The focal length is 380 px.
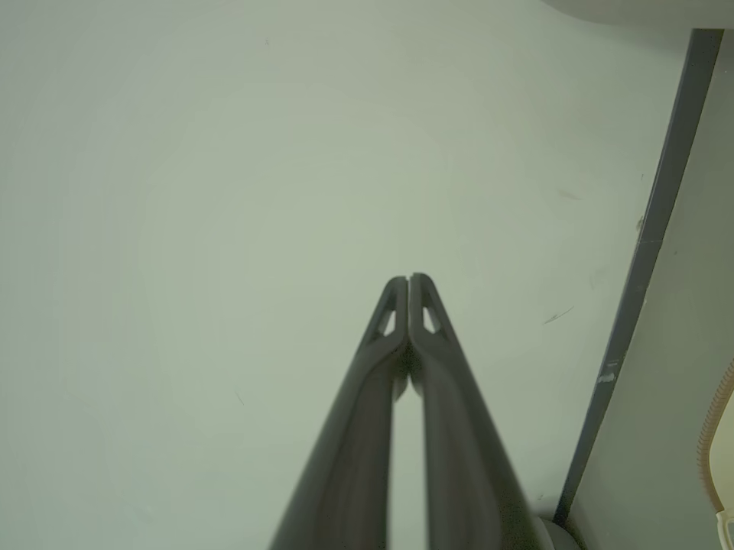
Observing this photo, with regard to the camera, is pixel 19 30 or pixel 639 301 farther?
pixel 639 301

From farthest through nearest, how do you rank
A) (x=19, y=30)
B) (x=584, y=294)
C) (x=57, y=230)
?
(x=584, y=294)
(x=57, y=230)
(x=19, y=30)

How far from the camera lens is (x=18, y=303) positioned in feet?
1.966

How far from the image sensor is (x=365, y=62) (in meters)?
0.441

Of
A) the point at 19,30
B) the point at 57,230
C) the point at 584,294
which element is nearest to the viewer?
the point at 19,30

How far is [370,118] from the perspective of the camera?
0.477 metres

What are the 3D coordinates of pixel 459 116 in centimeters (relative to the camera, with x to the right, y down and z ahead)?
(11.9, -20.4, 47.8)

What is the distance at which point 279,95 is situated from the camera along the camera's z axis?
458 millimetres

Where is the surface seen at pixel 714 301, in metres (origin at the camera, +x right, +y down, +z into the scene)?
(0.495, 0.038, 0.496)

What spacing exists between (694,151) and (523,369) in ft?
1.585

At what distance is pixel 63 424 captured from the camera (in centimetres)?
77.7

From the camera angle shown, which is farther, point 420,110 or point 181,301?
point 181,301

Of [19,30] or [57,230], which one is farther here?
[57,230]

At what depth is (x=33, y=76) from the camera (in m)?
0.424

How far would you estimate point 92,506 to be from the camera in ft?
3.177

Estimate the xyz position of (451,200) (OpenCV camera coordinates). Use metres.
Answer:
(0.125, -0.109, 0.546)

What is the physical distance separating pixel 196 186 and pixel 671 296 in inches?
29.35

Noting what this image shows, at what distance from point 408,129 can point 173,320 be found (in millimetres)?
487

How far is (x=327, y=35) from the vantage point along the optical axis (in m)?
0.423

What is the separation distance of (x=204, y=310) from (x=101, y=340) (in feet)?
0.626

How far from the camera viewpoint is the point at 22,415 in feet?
2.476

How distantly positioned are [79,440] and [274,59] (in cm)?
86.3

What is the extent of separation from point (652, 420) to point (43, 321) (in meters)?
1.076
